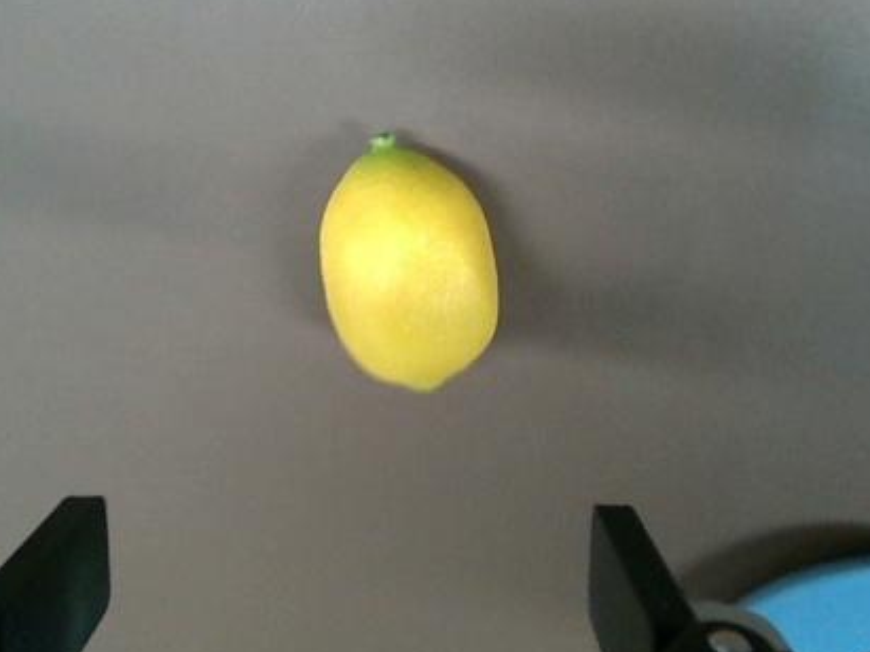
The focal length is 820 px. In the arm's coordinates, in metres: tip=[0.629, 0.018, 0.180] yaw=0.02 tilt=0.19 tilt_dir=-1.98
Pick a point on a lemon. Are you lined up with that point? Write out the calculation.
Lemon: at (407, 255)
Where the gripper would land: (399, 327)
Gap right in the image ≈ 0.003 m
Gap up in the image ≈ 0.025 m
Image right, in the arm's axes = (cos(yaw), sin(yaw)) = (cos(0.02), sin(0.02)) = (1.000, 0.020)
Image up, in the arm's axes = (-sin(yaw), cos(yaw)) = (-0.020, 1.000)
Move = gap right × image right + gap up × image up = 0.003 × (1.000, 0.020) + 0.025 × (-0.020, 1.000) = (0.003, 0.025) m
Target = tip + move = (0.629, 0.018) + (0.003, 0.025) = (0.632, 0.043) m
Distance to move = √(0.003² + 0.025²) = 0.025 m
Lined up (within 0.02 m)? 0.025 ≥ 0.02, so no
